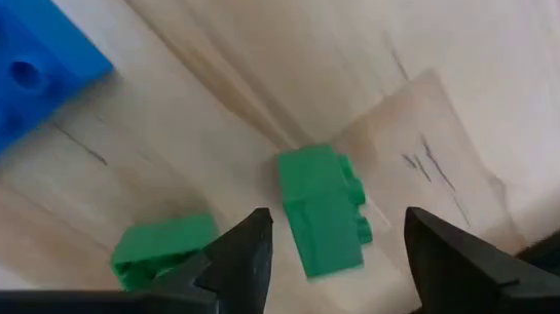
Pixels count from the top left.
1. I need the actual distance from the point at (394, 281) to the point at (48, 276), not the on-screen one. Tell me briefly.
Close to 6.0 in.
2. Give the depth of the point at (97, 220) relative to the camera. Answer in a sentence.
It's roughly 5.2 in from the lens.
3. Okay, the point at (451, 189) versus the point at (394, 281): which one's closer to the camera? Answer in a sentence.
The nearer one is the point at (451, 189).
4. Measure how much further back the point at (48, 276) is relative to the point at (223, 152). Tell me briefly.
Close to 0.8 in.
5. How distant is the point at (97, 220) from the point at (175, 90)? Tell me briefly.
Straight line: 2.4 in.
